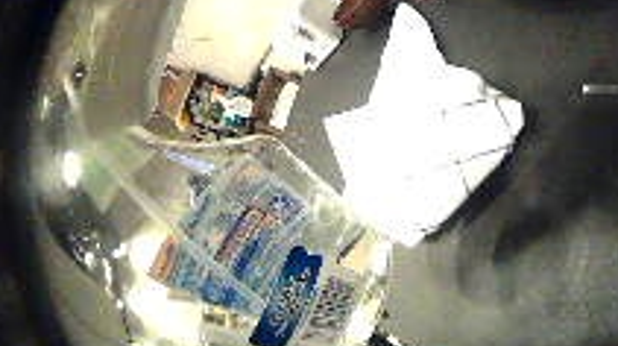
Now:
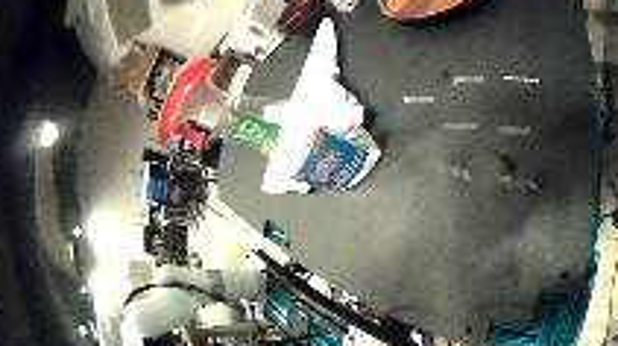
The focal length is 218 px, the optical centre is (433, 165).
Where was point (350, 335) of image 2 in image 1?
out of view
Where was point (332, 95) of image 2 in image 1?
[453, 90]
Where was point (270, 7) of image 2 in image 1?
[320, 4]
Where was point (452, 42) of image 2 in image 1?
[615, 15]
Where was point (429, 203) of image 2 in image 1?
out of view
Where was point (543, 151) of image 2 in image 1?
out of view
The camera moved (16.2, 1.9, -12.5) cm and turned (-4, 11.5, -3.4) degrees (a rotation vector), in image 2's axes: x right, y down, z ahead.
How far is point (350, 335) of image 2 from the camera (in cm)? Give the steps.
Match in image 1: out of view, so can't triangulate
Depth ≈ 35.4 cm
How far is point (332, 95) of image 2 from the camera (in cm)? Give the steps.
Match in image 1: (453, 90)
Lens distortion: too large to triangulate
Depth ≈ 34.7 cm
